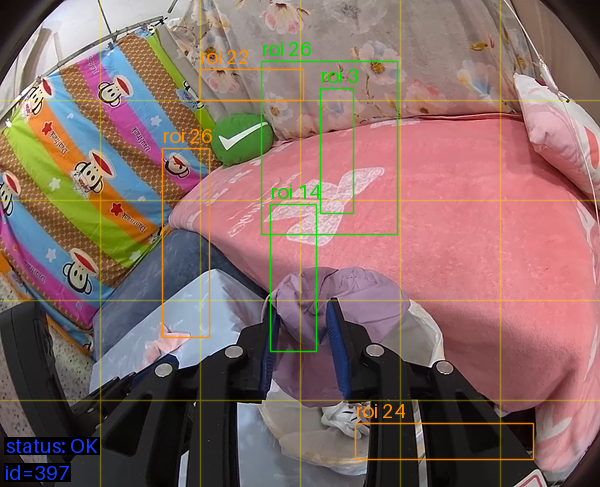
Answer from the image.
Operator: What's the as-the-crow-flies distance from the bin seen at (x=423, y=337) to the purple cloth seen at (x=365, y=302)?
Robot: 19.2 centimeters
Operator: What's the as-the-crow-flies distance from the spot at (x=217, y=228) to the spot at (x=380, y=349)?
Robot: 65.5 centimeters
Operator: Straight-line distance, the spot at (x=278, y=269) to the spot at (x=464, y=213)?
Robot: 37.1 centimeters
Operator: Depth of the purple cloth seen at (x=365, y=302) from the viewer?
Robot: 13.1 centimeters
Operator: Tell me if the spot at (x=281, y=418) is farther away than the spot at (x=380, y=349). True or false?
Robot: true
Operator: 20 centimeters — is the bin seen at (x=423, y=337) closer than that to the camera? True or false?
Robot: false
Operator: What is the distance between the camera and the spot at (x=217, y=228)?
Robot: 66.0 centimeters
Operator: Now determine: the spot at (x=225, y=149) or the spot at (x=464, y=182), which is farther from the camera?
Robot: the spot at (x=225, y=149)
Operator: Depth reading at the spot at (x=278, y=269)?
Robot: 48.2 centimeters
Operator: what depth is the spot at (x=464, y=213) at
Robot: 30.5 centimeters
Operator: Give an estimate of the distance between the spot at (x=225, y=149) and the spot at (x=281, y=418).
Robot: 124.6 centimeters
